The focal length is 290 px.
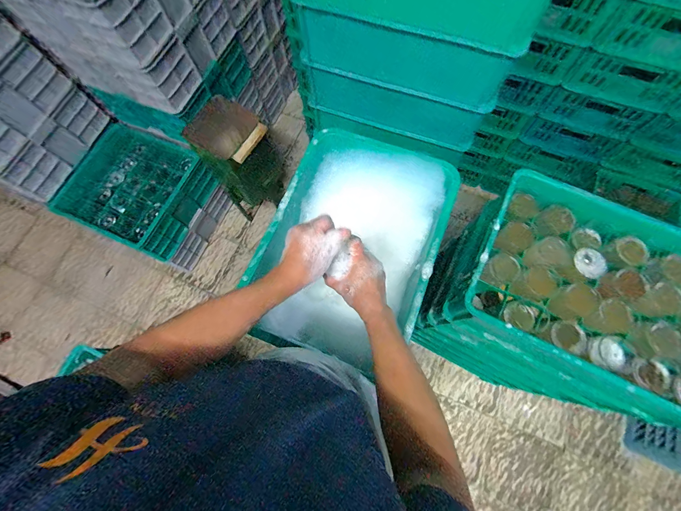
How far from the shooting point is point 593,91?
3.323 ft

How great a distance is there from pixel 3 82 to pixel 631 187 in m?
2.409

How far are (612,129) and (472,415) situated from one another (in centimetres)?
131.3

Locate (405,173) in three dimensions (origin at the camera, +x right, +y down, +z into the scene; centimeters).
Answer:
(16.1, -20.3, 72.3)

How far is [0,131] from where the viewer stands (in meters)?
1.028

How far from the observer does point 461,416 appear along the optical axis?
134.4 centimetres

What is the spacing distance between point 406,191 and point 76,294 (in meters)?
1.818

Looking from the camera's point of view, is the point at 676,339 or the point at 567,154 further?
the point at 567,154

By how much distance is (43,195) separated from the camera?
1.221 m

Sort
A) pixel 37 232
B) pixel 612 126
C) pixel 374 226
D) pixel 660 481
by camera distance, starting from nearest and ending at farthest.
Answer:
pixel 374 226
pixel 612 126
pixel 660 481
pixel 37 232

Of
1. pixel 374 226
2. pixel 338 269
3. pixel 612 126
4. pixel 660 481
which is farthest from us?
pixel 660 481

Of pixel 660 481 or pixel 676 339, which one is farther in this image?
pixel 660 481

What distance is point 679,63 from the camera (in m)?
0.865

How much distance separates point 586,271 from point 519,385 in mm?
496

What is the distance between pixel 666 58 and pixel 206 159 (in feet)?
5.464

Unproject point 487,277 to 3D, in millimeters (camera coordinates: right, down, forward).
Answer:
(315, 47, 623)

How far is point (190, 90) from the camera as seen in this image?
45.78 inches

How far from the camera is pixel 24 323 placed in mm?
1497

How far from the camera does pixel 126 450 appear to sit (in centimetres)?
30.2

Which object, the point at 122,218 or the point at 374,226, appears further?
the point at 122,218

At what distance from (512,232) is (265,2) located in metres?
1.613

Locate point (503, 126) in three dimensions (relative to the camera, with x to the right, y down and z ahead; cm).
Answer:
(69.8, -55.2, 124.5)

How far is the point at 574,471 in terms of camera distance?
4.187 feet
